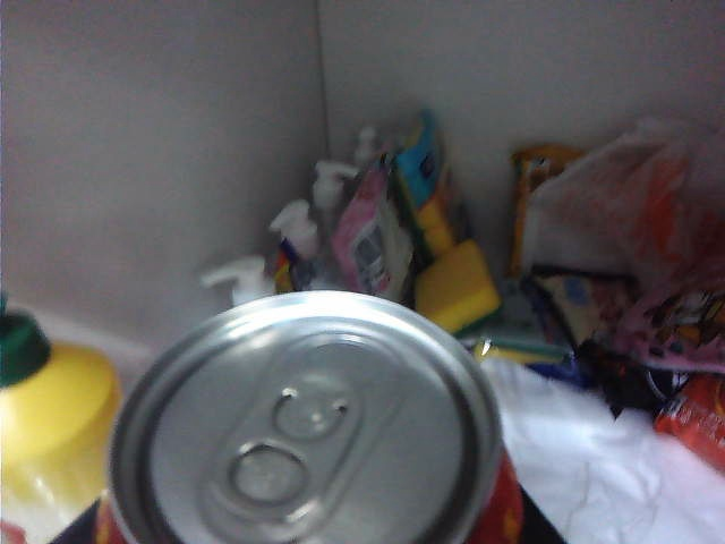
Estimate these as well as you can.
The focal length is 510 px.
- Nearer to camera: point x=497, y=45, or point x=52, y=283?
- Point x=52, y=283
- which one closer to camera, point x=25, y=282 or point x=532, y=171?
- Point x=25, y=282
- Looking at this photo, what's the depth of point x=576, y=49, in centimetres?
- Approx. 47.6 centimeters
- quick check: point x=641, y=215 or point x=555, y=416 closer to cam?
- Point x=555, y=416
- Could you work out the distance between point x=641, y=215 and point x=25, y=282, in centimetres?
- Approx. 47.6 centimeters
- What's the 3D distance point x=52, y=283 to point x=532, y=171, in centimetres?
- Approx. 43.3 centimeters
